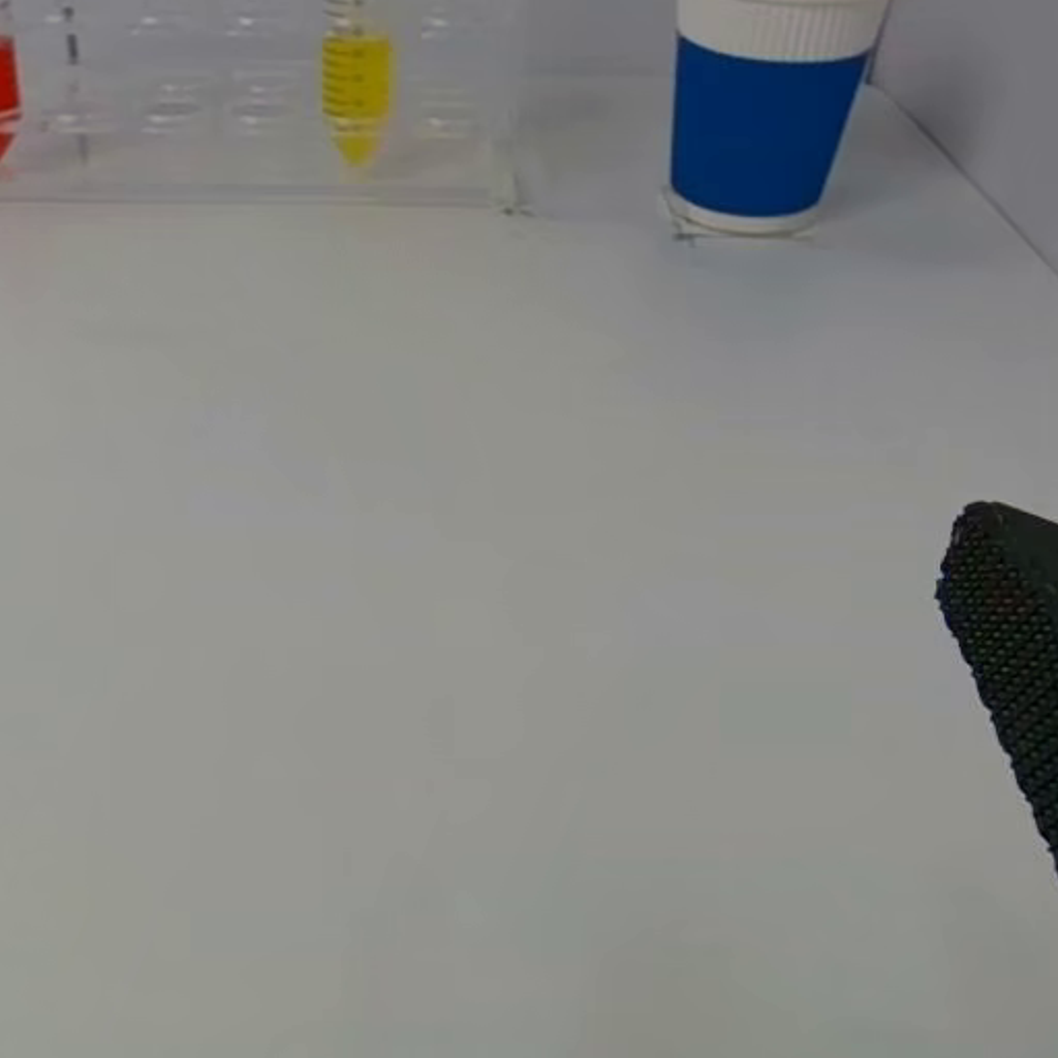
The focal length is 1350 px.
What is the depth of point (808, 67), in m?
0.471
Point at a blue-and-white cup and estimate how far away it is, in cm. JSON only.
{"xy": [786, 1], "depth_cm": 45.5}
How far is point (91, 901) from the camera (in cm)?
26.7
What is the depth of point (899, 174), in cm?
57.3
